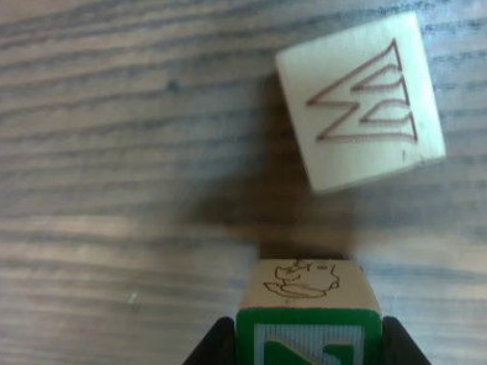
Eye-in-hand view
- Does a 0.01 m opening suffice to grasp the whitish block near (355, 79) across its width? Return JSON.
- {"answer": false}
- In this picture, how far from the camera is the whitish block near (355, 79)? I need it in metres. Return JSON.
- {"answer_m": 0.081}
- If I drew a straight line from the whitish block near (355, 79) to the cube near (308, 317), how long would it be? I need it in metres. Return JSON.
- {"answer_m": 0.049}
